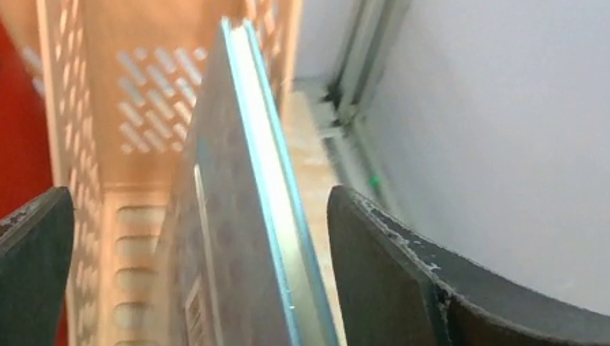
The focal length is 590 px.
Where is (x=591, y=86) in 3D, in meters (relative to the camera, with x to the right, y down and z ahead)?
(0.135, -0.042, 0.300)

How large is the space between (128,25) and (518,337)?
26.8 centimetres

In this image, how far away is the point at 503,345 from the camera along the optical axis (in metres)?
0.07

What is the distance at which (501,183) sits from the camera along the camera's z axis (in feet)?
1.24

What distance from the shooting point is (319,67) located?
0.54 m

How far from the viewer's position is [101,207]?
0.38 m

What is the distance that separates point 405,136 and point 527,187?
14.8 centimetres

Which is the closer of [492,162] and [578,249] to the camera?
[578,249]

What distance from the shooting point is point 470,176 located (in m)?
0.41

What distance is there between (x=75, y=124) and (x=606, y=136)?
247mm

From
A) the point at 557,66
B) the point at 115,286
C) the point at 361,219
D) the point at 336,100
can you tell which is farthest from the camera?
the point at 336,100

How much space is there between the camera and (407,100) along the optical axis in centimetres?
48.3

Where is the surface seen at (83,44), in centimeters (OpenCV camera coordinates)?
(-11.3, -6.6, 28.5)

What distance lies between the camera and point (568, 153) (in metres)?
0.32

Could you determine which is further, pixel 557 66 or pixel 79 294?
pixel 557 66

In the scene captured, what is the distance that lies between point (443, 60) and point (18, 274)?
0.37 m

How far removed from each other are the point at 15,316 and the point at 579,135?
0.29 meters

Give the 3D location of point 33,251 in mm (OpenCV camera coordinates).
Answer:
(-52, 15, 108)

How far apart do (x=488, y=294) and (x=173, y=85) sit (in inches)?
10.69

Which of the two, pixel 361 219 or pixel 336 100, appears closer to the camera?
pixel 361 219

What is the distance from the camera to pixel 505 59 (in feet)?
1.17

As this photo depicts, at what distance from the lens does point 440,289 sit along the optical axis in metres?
0.09

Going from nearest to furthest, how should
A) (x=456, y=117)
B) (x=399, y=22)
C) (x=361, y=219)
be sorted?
1. (x=361, y=219)
2. (x=456, y=117)
3. (x=399, y=22)
